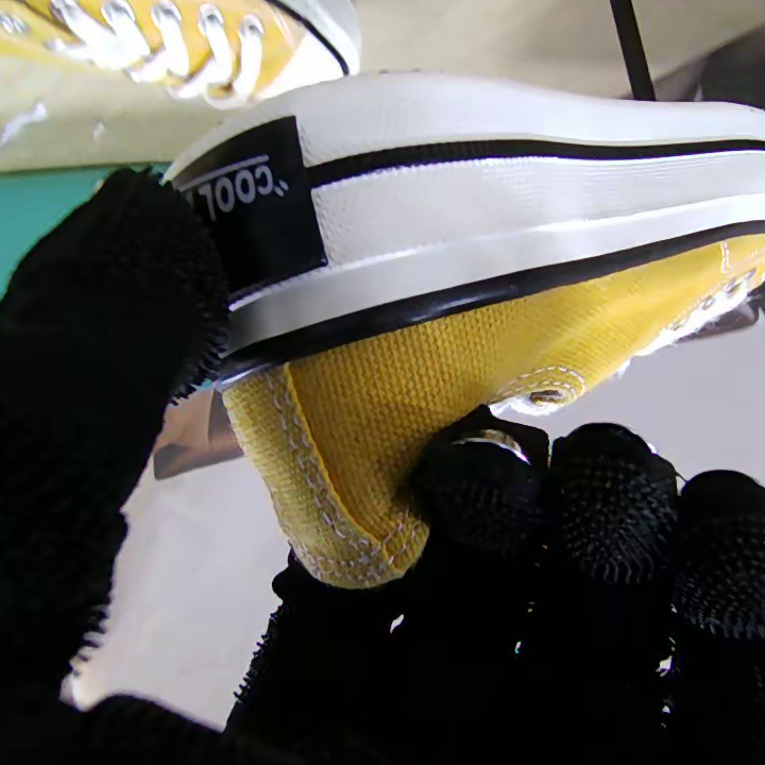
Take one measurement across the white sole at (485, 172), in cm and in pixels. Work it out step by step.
Actual size ≈ 3.5 cm
Opposite edges: (463, 77), (514, 297)
Size in pixels = √((514 - 463)² + (297 - 77)²) = 226 px
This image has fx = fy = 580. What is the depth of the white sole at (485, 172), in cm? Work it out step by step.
Distance from the camera = focal length × actual size / size in pixels = 580 × 3.5 / 226 = 9.0 cm
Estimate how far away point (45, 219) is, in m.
0.385
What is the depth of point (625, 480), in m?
0.092
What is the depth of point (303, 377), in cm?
9.0
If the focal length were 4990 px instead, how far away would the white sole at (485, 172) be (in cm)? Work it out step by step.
Distance from the camera = focal length × actual size / size in pixels = 4990 × 3.5 / 226 = 77.3 cm
